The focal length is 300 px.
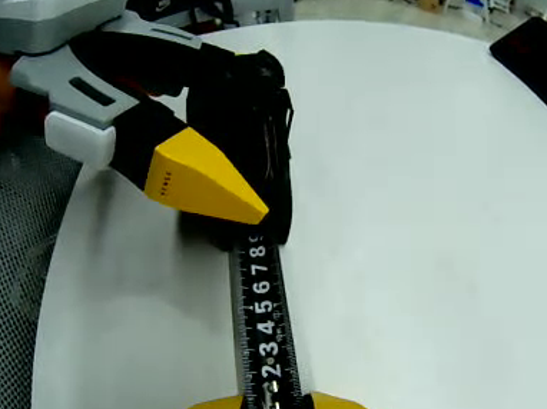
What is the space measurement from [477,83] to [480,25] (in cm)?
383.8

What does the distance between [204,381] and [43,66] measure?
6.70 inches

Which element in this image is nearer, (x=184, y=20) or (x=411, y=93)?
(x=411, y=93)

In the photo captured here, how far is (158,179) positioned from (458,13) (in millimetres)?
4303

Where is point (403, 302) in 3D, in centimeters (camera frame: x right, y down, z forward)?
(6.7, 4.9, 13.9)

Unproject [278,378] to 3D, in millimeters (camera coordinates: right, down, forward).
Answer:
(2, 66, 102)

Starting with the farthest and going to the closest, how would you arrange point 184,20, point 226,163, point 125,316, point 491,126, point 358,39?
point 184,20, point 358,39, point 491,126, point 125,316, point 226,163

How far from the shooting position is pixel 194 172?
11.3 centimetres

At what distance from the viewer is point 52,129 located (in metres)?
0.10

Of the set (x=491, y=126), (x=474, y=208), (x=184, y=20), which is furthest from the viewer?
(x=184, y=20)

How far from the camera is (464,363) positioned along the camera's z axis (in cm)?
11.5

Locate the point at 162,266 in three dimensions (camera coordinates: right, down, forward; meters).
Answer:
(-0.064, 0.034, 0.163)

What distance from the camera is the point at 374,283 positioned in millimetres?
147

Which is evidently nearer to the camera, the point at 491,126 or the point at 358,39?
the point at 491,126

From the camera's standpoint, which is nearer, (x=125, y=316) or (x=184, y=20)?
(x=125, y=316)

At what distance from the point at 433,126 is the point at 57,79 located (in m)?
0.26

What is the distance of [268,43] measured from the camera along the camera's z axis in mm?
378

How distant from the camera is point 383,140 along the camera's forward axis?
213mm

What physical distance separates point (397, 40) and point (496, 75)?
5.59 inches

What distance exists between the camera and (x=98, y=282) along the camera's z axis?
15.9 centimetres

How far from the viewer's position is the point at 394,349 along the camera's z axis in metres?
0.12

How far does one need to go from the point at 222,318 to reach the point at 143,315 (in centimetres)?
4.5

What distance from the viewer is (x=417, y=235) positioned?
0.534 feet
